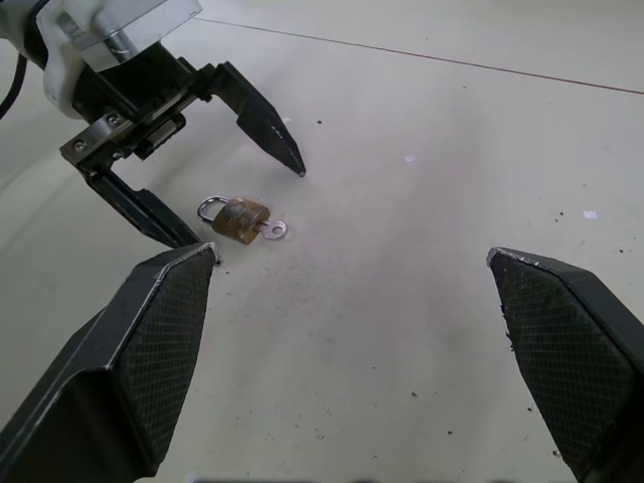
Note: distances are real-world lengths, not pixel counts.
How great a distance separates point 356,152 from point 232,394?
146 mm

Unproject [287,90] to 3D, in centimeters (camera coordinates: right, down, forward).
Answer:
(-2.0, -11.0, 28.9)

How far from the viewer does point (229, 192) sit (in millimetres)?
234

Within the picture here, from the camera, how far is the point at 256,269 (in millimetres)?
198

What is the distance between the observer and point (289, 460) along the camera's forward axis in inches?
5.53

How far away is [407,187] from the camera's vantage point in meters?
0.209

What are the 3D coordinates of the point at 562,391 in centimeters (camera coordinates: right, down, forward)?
(4.5, 2.8, 7.1)

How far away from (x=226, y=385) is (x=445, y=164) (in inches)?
6.11

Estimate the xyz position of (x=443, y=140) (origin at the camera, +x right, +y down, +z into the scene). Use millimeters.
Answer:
(73, -57, 225)

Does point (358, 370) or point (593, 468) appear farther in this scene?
point (358, 370)

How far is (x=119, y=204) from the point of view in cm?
18.0

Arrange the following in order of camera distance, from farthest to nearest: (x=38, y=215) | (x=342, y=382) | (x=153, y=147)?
1. (x=38, y=215)
2. (x=153, y=147)
3. (x=342, y=382)

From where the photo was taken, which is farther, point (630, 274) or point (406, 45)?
point (406, 45)

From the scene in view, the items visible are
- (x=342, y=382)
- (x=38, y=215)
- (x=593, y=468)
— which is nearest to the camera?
(x=593, y=468)

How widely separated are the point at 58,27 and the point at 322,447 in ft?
0.578

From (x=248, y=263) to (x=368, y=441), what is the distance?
101 mm

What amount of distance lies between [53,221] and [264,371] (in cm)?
18.2

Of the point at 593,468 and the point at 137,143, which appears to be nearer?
the point at 593,468

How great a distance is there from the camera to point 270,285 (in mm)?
190

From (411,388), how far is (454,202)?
0.313 feet

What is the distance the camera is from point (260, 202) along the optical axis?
0.224 metres

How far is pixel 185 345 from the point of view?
0.260 feet

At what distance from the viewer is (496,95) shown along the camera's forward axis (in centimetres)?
24.0
